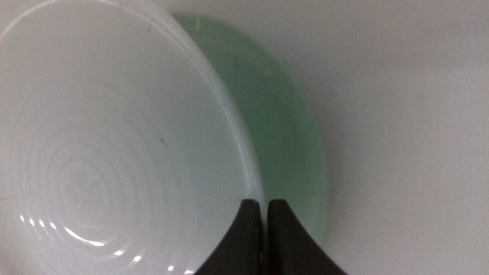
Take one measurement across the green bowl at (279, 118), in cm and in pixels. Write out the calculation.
Physical size ≈ 12.8 cm
Opposite edges: (221, 22), (325, 226)
Size in pixels = sqrt((325 - 221)^2 + (226 - 22)^2) = 229 px
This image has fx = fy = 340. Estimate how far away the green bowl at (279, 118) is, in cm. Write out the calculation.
Distance = focal length * physical size / size in pixels = 340 * 12.8 / 229 = 19.0 cm
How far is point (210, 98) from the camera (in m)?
0.124
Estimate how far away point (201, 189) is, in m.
0.128
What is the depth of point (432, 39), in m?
0.160
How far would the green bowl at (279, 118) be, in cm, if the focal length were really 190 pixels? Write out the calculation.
Distance = focal length * physical size / size in pixels = 190 * 12.8 / 229 = 10.6 cm
